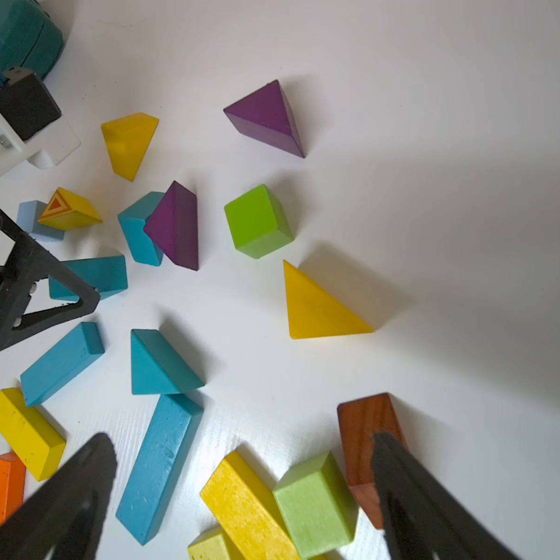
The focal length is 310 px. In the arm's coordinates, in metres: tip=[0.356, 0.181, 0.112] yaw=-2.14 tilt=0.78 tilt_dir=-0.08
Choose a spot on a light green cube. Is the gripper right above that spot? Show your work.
Light green cube: pixel (315, 505)
Spot straight below the gripper: (312, 401)
Error right in the picture ~ 0.005 m
Error up in the picture ~ -0.041 m
Picture right, in the arm's axes = (cos(yaw), sin(yaw)) = (cos(-2.14), sin(-2.14)) = (-0.539, -0.842)
Picture up, in the arm's axes = (-sin(yaw), cos(yaw)) = (0.842, -0.539)
Move = error right * picture right + error up * picture up = 0.005 * (-0.539, -0.842) + (-0.041) * (0.842, -0.539) = (-0.037, 0.018) m
Goal = tip + move = (0.356, 0.181) + (-0.037, 0.018) = (0.319, 0.199) m
Distance to move = sqrt((-0.037)**2 + 0.018**2) = 0.041 m
Lined up (within 0.02 m)? 0.041 >= 0.02, so no
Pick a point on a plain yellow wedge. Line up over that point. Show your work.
Plain yellow wedge: pixel (319, 305)
Spot straight below the gripper: (312, 401)
Error right in the picture ~ 0.012 m
Error up in the picture ~ 0.050 m
Picture right, in the arm's axes = (cos(yaw), sin(yaw)) = (cos(-2.14), sin(-2.14)) = (-0.539, -0.842)
Picture up, in the arm's axes = (-sin(yaw), cos(yaw)) = (0.842, -0.539)
Move = error right * picture right + error up * picture up = 0.012 * (-0.539, -0.842) + 0.050 * (0.842, -0.539) = (0.036, -0.037) m
Goal = tip + move = (0.356, 0.181) + (0.036, -0.037) = (0.392, 0.144) m
Distance to move = sqrt(0.036**2 + (-0.037)**2) = 0.052 m
Lined up already (within 0.02 m)? 0.052 >= 0.02, so no
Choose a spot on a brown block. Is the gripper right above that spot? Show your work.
Brown block: pixel (361, 436)
Spot straight below the gripper: (312, 401)
Error right in the picture ~ 0.027 m
Error up in the picture ~ -0.011 m
Picture right, in the arm's axes = (cos(yaw), sin(yaw)) = (cos(-2.14), sin(-2.14)) = (-0.539, -0.842)
Picture up, in the arm's axes = (-sin(yaw), cos(yaw)) = (0.842, -0.539)
Move = error right * picture right + error up * picture up = 0.027 * (-0.539, -0.842) + (-0.011) * (0.842, -0.539) = (-0.024, -0.017) m
Goal = tip + move = (0.356, 0.181) + (-0.024, -0.017) = (0.332, 0.164) m
Distance to move = sqrt((-0.024)**2 + (-0.017)**2) = 0.029 m
Lined up (within 0.02 m)? 0.029 >= 0.02, so no
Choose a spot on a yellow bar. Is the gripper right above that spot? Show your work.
Yellow bar: pixel (242, 505)
Spot straight below the gripper: (312, 401)
Error right in the picture ~ -0.041 m
Error up in the picture ~ -0.055 m
Picture right, in the arm's axes = (cos(yaw), sin(yaw)) = (cos(-2.14), sin(-2.14)) = (-0.539, -0.842)
Picture up, in the arm's axes = (-sin(yaw), cos(yaw)) = (0.842, -0.539)
Move = error right * picture right + error up * picture up = -0.041 * (-0.539, -0.842) + (-0.055) * (0.842, -0.539) = (-0.024, 0.064) m
Goal = tip + move = (0.356, 0.181) + (-0.024, 0.064) = (0.332, 0.245) m
Distance to move = sqrt((-0.024)**2 + 0.064**2) = 0.068 m
Lined up (within 0.02 m)? 0.068 >= 0.02, so no
